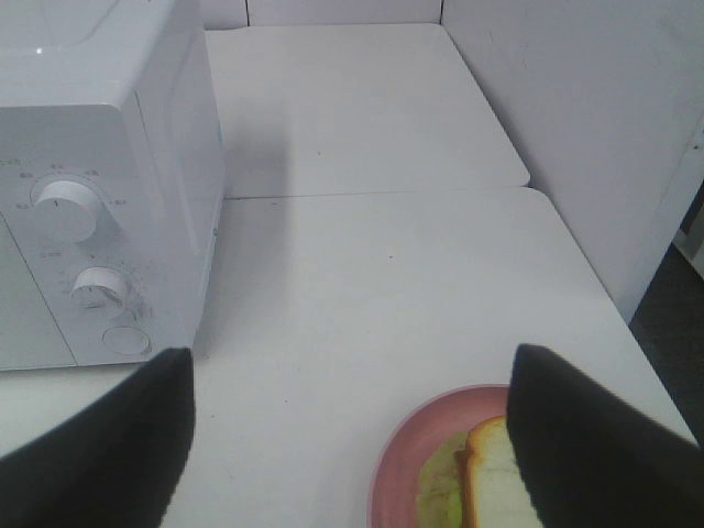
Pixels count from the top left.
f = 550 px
Before approaching the pink plate at (455, 411), the arm must first move three inches to the right and eight inches down.
In the gripper's forward direction, the gap from the tips to the pink plate at (455, 411) measures ten inches.
The camera sees the round button at (123, 340) at a depth of seventeen inches.
